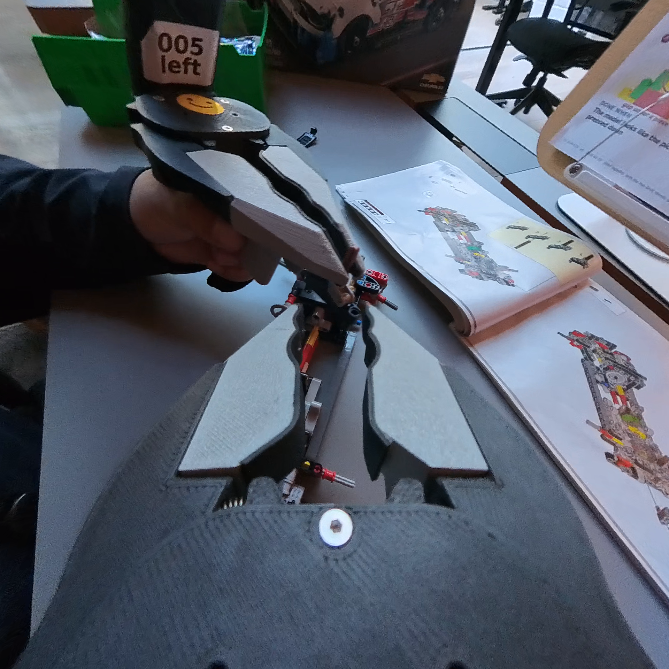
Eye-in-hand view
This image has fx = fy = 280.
- what's the real distance the green bin @ (90, 79) to the dark box @ (362, 43)
- 45.8 cm
- Compute the norm of the vector from the grey table @ (145, 362) to the surface at (402, 259).
- 26.8 cm
- Depth reading at the green bin @ (90, 79)?
- 38.3 cm
- Would you say the grey table @ (145, 362) sits under 50 cm away from the camera?
- yep
- Does the dark box @ (362, 43) lie beyond 20 cm of the camera?
- yep
- What is the depth value of the surface at (522, 107)?
- 187.7 cm
